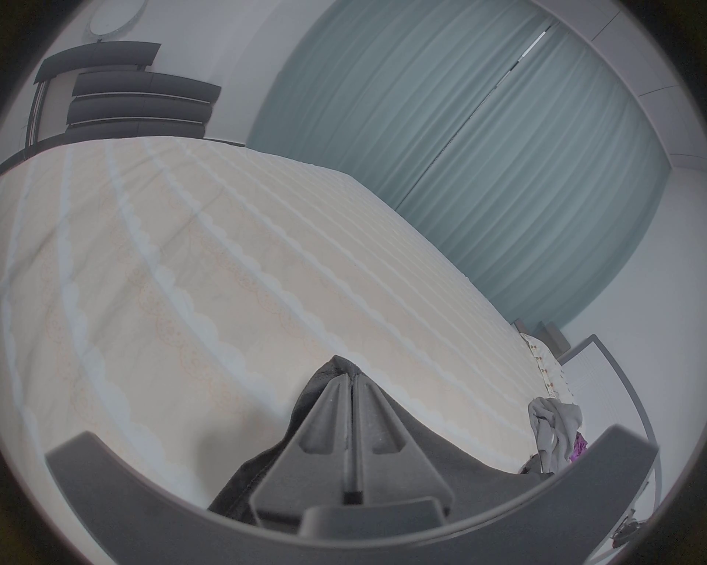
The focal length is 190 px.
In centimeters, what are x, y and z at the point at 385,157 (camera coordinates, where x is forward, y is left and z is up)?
(119.1, -23.2, 88.1)

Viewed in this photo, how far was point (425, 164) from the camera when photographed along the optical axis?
1110 mm

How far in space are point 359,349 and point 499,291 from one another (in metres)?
1.510

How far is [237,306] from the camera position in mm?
143

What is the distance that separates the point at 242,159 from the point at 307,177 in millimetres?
213

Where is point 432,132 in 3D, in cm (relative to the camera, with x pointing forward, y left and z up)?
(100.6, -52.7, 99.5)

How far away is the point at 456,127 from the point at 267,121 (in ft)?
5.362

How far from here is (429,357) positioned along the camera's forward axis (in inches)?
9.81

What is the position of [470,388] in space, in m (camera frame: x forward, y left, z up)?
(0.253, -0.189, -0.170)

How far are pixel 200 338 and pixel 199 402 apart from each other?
0.043 meters

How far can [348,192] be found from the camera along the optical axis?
26.85 inches

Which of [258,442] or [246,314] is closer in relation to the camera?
[258,442]

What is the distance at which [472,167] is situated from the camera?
996 mm

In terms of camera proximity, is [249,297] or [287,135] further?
[287,135]

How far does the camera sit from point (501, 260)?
113.9 cm

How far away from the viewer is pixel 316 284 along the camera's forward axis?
21.9 cm

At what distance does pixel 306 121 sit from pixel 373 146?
0.652 meters

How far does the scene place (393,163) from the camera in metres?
1.186

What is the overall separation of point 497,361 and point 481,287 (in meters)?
1.049

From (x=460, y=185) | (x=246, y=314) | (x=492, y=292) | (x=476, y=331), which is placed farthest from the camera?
(x=492, y=292)

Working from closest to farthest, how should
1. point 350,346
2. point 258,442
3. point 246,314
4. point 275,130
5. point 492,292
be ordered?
point 258,442, point 246,314, point 350,346, point 492,292, point 275,130

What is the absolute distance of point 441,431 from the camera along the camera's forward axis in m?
0.164
